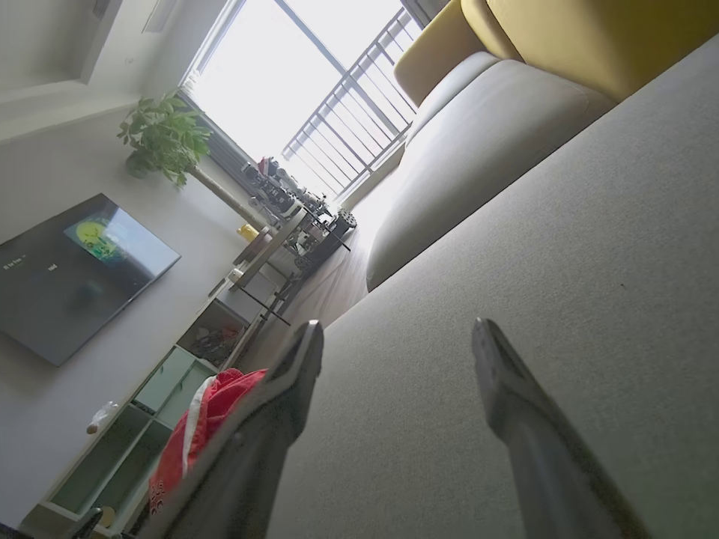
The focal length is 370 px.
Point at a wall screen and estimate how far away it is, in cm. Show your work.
Pixel: (55, 272)
Endpoints: (23, 233), (105, 325)
Apparent size = sqrt((105 - 23)**2 + (325 - 233)**2) = 123 px
Actual size ~ 77.9 cm
Distance = focal length * actual size / apparent size = 370 * 77.9 / 123 = 234.3 cm
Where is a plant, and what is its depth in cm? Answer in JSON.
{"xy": [163, 138], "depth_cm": 316.4}
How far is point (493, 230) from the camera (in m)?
0.39
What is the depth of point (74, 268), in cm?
237.4
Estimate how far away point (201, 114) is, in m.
3.95
